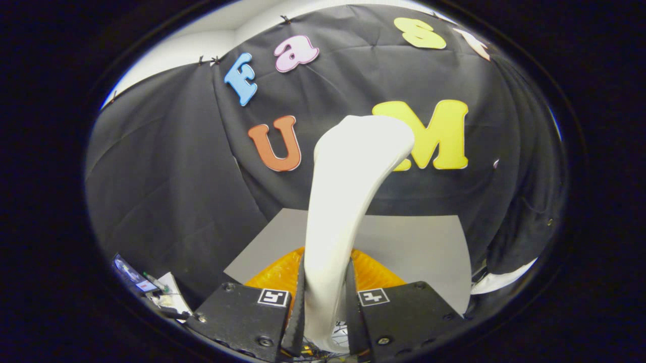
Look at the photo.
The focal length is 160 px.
- estimated 3D distance, point column 305, row 85 to point column 256, row 143: 45.2 cm
- camera depth of point column 256, row 143: 81.0 cm
- point column 235, row 205 vs point column 305, row 85 nearer: point column 305, row 85
- distance from point column 235, row 205 to point column 357, row 246: 81.3 cm
- shallower of point column 279, row 221 and point column 211, row 267: point column 279, row 221
- point column 201, row 232 vs point column 357, row 246 closest: point column 357, row 246
